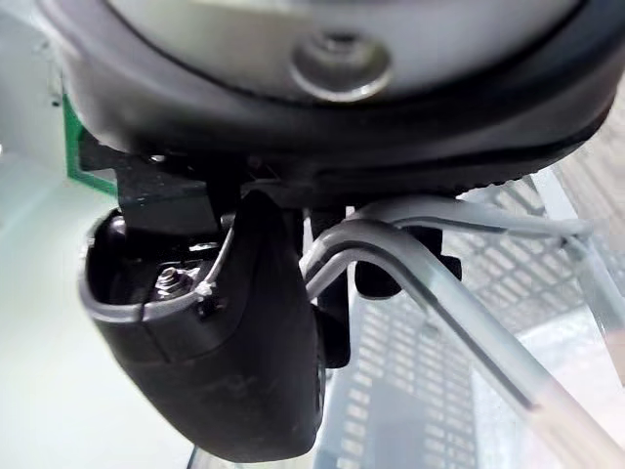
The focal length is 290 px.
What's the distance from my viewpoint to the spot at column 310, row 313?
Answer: 7.8cm from the camera.
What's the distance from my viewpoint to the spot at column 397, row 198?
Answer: 8.8cm from the camera.
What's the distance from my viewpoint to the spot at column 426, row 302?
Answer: 8.4cm from the camera.
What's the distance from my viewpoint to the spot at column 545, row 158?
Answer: 6.3cm from the camera.
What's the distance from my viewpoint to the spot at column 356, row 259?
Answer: 8.8cm from the camera.
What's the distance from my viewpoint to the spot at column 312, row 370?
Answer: 7.9cm from the camera.
